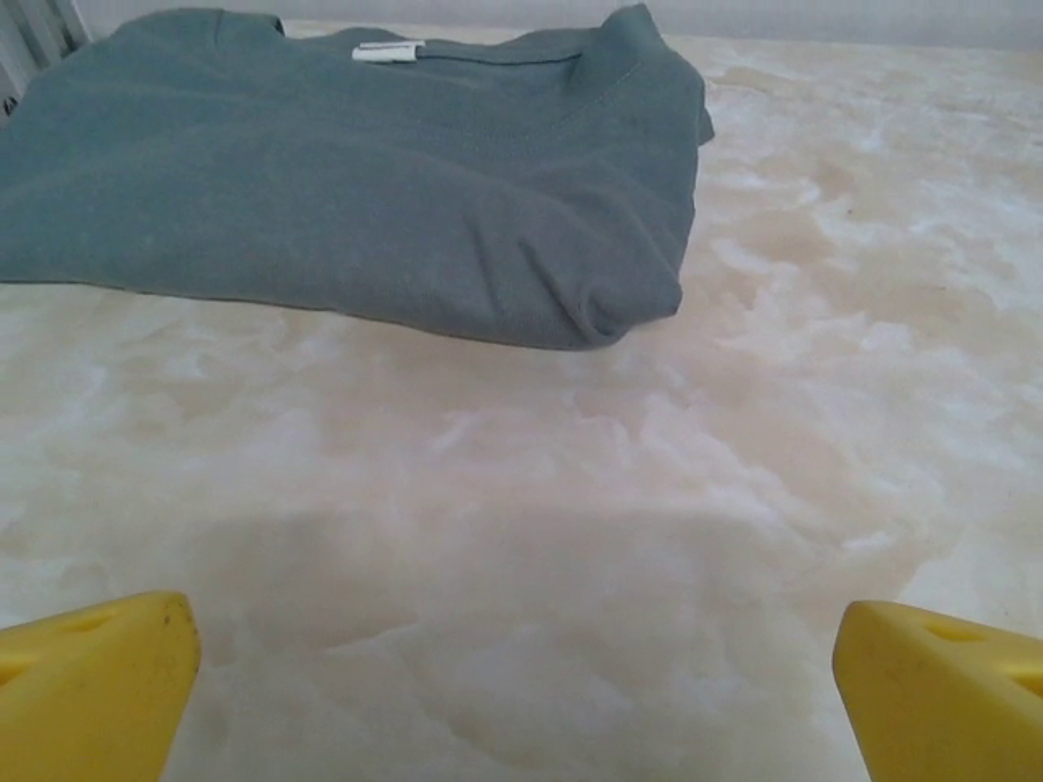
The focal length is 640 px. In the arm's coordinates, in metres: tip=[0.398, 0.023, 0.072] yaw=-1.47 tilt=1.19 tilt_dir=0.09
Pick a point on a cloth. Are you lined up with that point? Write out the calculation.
Cloth: at (494, 194)
Where the gripper would land if it went straight down: (501, 739)
Gap right in the image: about -0.007 m
Gap up in the image: about 0.138 m
Image right, in the arm's axes = (cos(yaw), sin(yaw)) = (cos(-1.47), sin(-1.47)) = (0.101, -0.995)
Image up, in the arm's axes = (-sin(yaw), cos(yaw)) = (0.995, 0.101)
Move = gap right * image right + gap up * image up = -0.007 * (0.101, -0.995) + 0.138 * (0.995, 0.101) = (0.137, 0.021) m
New position = tip + move = (0.398, 0.023) + (0.137, 0.021) = (0.535, 0.044) m
Distance to move = sqrt(0.137^2 + 0.021^2) = 0.139 m
Lined up (within 0.02 m)? 0.139 >= 0.02, so no
